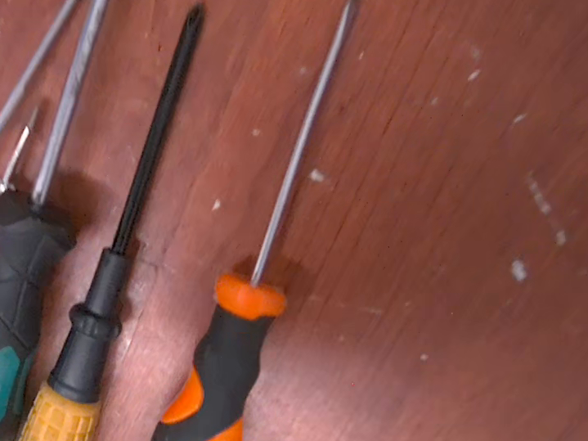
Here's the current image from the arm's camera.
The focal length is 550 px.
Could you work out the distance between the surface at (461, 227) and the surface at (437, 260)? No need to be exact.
1 cm.
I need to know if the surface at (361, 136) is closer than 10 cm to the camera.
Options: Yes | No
No
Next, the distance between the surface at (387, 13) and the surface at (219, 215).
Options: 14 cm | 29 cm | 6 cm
6 cm
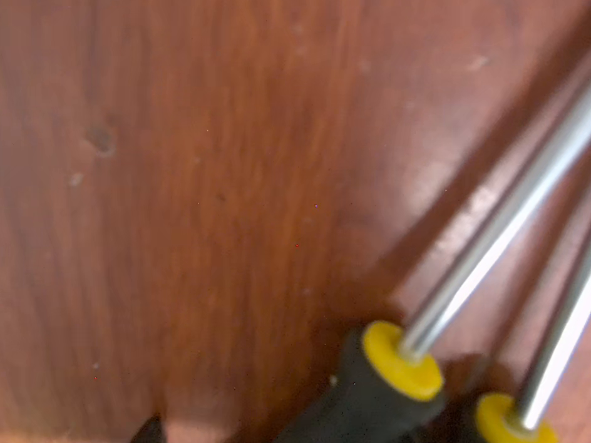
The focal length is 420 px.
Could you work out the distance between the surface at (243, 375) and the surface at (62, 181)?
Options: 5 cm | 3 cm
5 cm
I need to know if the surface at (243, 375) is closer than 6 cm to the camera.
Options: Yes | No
No
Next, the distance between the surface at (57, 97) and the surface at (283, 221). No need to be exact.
4 cm.
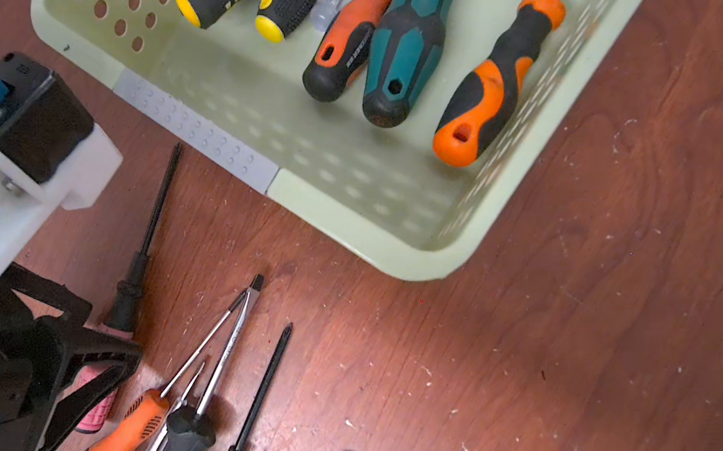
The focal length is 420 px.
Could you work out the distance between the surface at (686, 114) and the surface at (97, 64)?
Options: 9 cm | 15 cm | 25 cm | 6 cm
25 cm
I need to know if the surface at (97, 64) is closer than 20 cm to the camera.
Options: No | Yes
Yes
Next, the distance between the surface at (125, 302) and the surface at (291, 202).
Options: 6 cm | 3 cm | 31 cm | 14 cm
14 cm
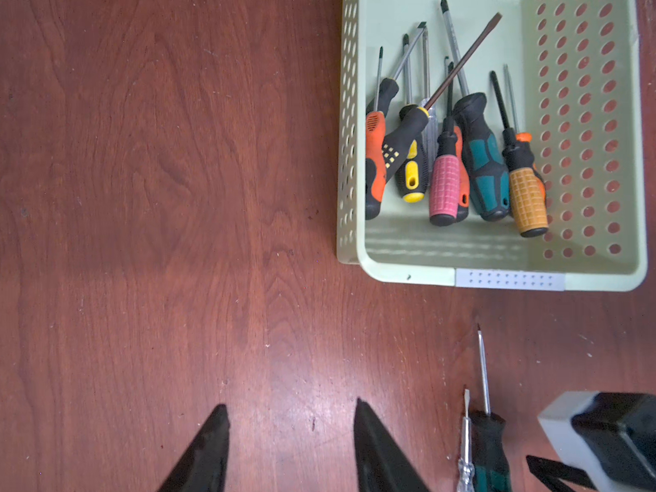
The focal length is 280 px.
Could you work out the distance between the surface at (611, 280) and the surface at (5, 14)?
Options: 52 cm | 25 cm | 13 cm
52 cm
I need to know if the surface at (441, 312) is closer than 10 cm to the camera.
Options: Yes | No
No
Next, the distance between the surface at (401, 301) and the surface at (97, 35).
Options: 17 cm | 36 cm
36 cm
